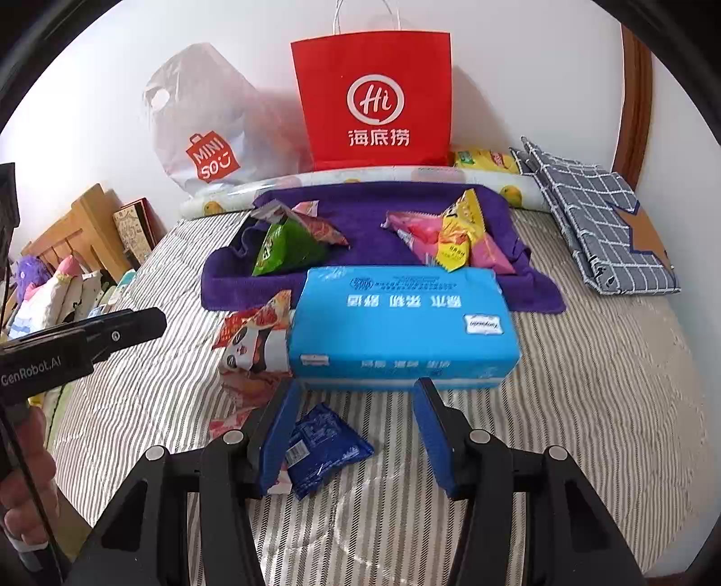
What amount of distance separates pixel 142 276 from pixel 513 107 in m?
0.748

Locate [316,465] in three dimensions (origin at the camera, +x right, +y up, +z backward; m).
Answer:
(-0.026, -0.100, -0.161)

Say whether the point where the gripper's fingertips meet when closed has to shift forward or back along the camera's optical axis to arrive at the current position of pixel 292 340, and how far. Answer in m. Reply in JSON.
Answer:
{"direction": "forward", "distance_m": 0.049}

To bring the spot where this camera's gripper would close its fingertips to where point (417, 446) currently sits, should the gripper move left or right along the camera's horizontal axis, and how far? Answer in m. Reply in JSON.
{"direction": "right", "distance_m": 0.043}

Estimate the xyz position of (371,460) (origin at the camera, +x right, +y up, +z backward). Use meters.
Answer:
(0.011, -0.103, -0.175)

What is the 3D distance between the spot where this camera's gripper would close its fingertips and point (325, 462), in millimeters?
73

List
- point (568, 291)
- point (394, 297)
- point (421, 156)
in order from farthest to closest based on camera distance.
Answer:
point (421, 156), point (568, 291), point (394, 297)

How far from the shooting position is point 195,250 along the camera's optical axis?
1.236ft

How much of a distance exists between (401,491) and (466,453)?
117 millimetres

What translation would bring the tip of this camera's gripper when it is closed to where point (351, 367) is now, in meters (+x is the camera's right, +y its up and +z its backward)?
(-0.004, 0.001, -0.048)

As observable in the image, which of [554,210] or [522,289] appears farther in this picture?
[554,210]

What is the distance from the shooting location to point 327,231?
0.297 m

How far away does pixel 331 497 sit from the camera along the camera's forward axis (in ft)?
0.523

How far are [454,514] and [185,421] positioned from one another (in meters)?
0.228

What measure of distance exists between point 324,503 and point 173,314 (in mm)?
274

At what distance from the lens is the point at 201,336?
26.3 centimetres

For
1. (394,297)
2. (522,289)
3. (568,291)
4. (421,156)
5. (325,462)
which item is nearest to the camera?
(325,462)

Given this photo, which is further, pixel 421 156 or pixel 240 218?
pixel 240 218

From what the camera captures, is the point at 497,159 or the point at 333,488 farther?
the point at 497,159

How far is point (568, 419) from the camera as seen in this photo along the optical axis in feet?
0.548

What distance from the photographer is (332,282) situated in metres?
0.207

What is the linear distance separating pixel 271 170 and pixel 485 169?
362 mm

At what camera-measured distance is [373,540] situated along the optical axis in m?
0.136

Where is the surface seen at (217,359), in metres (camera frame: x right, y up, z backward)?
(-0.135, -0.045, -0.244)

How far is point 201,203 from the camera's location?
41.2cm

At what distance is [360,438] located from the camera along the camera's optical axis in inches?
6.89

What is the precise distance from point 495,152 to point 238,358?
0.574 meters
